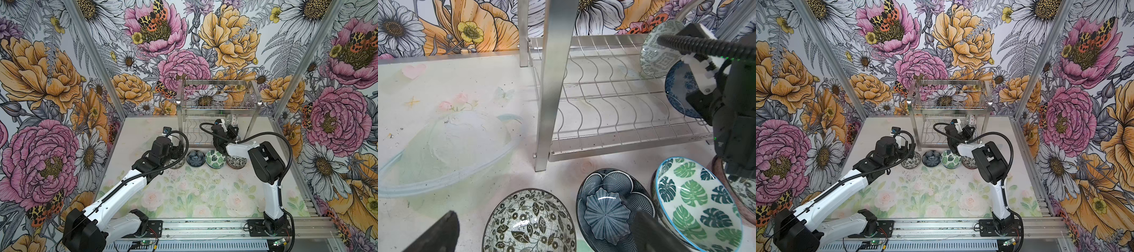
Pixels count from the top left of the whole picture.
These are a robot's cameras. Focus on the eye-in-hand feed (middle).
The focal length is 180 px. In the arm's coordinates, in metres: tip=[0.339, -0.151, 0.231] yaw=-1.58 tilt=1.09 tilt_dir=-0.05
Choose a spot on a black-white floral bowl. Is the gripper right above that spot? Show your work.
Black-white floral bowl: pixel (529, 240)
Where the gripper would land: (534, 246)
Offset right in the image ≈ -0.008 m
Offset up in the image ≈ 0.007 m
Image right, in the arm's axes = (cos(yaw), sin(yaw)) = (cos(-1.58), sin(-1.58)) = (-0.009, -1.000)
Image up, in the arm's axes = (-sin(yaw), cos(yaw)) = (1.000, -0.009)
Move = offset right · image right + offset up · image up = -0.008 · (-0.009, -1.000) + 0.007 · (1.000, -0.009) = (0.007, 0.008) m
Target = tip + move = (0.339, -0.151) + (0.007, 0.008) = (0.346, -0.143) m
Distance to move = √(0.007² + 0.008²) = 0.011 m
Lined up (within 0.02 m)? 0.011 < 0.02, so yes
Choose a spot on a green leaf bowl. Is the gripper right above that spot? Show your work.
Green leaf bowl: pixel (696, 201)
Where the gripper would land: (534, 246)
Offset right in the image ≈ 0.262 m
Offset up in the image ≈ 0.054 m
Image right, in the arm's axes = (cos(yaw), sin(yaw)) = (cos(-1.58), sin(-1.58)) = (-0.009, -1.000)
Image up, in the arm's axes = (-sin(yaw), cos(yaw)) = (1.000, -0.009)
Move = offset right · image right + offset up · image up = 0.262 · (-0.009, -1.000) + 0.054 · (1.000, -0.009) = (0.052, -0.262) m
Target = tip + move = (0.339, -0.151) + (0.052, -0.262) = (0.391, -0.413) m
Distance to move = √(0.052² + (-0.262)²) = 0.267 m
Lined up (within 0.02 m)? 0.267 ≥ 0.02, so no
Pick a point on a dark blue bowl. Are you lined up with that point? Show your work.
Dark blue bowl: pixel (611, 215)
Where the gripper would land: (534, 246)
Offset right in the image ≈ 0.122 m
Offset up in the image ≈ 0.038 m
Image right, in the arm's axes = (cos(yaw), sin(yaw)) = (cos(-1.58), sin(-1.58)) = (-0.009, -1.000)
Image up, in the arm's axes = (-sin(yaw), cos(yaw)) = (1.000, -0.009)
Move = offset right · image right + offset up · image up = 0.122 · (-0.009, -1.000) + 0.038 · (1.000, -0.009) = (0.037, -0.122) m
Target = tip + move = (0.339, -0.151) + (0.037, -0.122) = (0.376, -0.273) m
Distance to move = √(0.037² + (-0.122)²) = 0.127 m
Lined up (within 0.02 m)? 0.127 ≥ 0.02, so no
